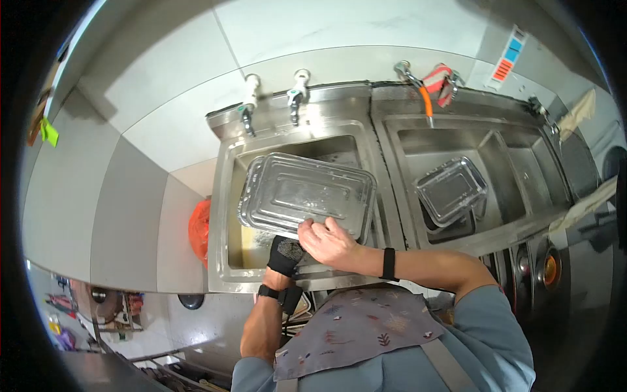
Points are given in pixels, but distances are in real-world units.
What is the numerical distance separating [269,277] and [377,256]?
252 millimetres

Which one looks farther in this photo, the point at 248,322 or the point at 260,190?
the point at 260,190

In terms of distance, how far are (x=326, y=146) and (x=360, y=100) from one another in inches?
8.47

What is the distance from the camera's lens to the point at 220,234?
57.5cm

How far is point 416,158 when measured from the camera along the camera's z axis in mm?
798

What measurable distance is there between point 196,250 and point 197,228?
0.167m

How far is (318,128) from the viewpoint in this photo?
0.697 m

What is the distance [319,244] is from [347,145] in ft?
1.367

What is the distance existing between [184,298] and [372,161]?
6.764 feet

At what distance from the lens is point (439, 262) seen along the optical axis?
31.3 cm

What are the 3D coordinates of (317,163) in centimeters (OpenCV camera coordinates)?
(-2.3, -9.5, 48.9)

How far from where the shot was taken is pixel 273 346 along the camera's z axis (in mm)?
351

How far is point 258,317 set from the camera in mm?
369

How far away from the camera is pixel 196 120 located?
637mm

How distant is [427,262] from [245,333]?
403 millimetres

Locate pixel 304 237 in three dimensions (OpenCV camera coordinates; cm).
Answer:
(-4.6, 7.1, 40.4)

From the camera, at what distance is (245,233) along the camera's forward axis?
686 millimetres

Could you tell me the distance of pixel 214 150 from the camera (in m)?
0.716

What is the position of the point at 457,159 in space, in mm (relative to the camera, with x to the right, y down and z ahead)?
(529, -175, 676)
